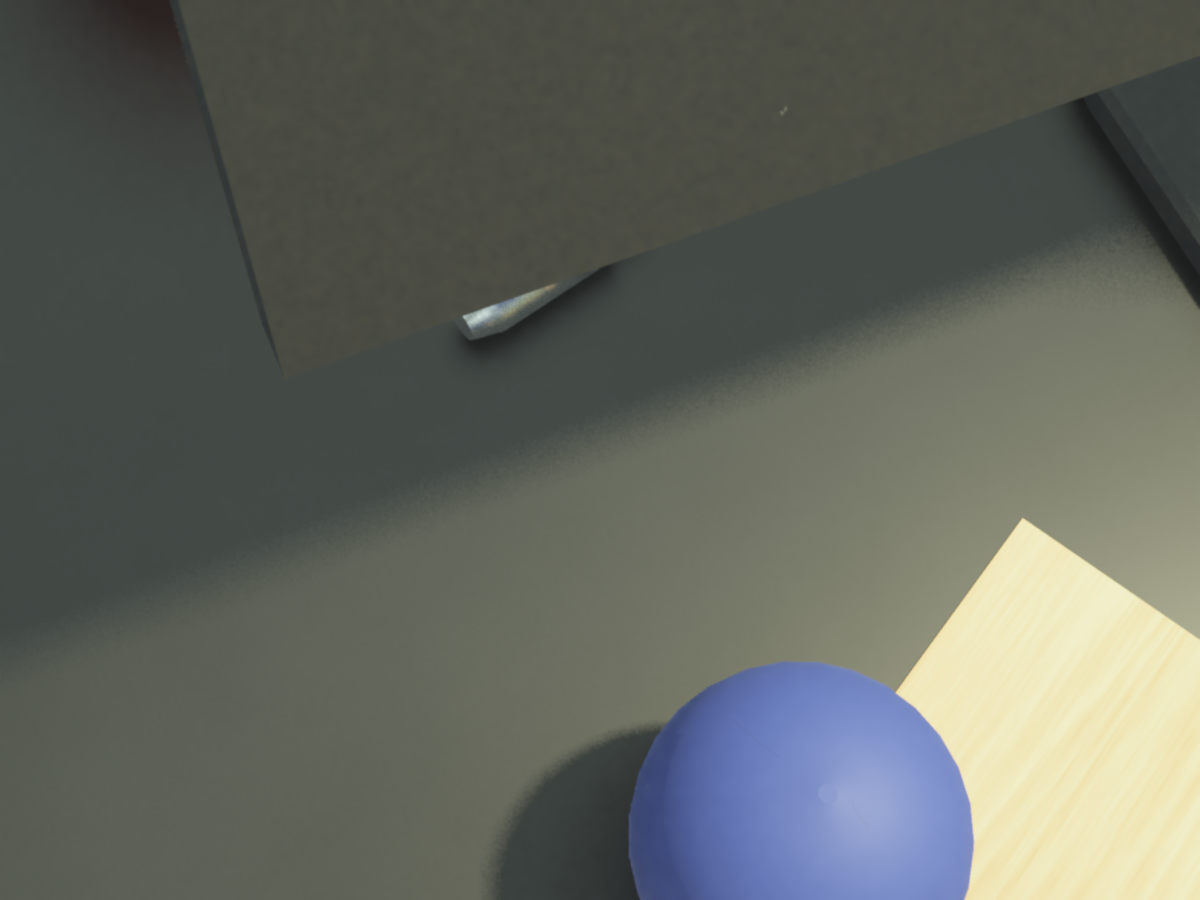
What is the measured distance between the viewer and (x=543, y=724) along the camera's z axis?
1.024ft

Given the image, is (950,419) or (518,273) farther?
(950,419)

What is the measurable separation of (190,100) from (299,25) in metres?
0.234

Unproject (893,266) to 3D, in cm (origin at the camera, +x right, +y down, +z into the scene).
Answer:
(6.3, -3.9, 35.8)

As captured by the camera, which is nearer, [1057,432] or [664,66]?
[664,66]

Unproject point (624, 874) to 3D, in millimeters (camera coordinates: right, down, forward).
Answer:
(4, 77, 301)

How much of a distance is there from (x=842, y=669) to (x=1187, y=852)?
8.3cm

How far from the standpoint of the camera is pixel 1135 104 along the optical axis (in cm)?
36.6

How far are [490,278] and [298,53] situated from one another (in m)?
0.053

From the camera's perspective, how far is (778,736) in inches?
10.11

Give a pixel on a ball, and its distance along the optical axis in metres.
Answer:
(800, 795), 0.251 metres

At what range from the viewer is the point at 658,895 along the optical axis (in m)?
0.263

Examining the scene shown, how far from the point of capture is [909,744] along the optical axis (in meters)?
0.261

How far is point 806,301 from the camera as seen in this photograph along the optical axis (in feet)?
1.158

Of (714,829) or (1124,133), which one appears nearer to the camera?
(714,829)

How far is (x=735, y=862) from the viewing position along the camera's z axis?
0.251 meters

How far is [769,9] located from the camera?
0.174 metres

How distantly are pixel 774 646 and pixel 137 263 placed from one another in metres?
0.154
